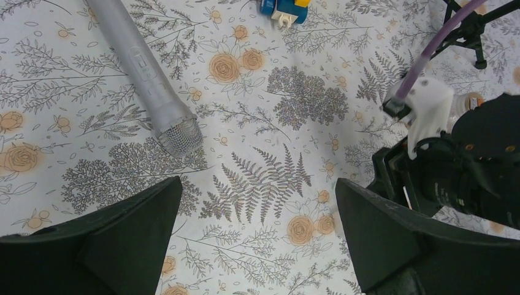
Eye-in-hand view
the grey cylindrical tube @ (147, 67) z distance from camera = 0.277 metres
sideways alignment to the grey cylindrical tube @ (147, 67) = 0.118 metres to the left
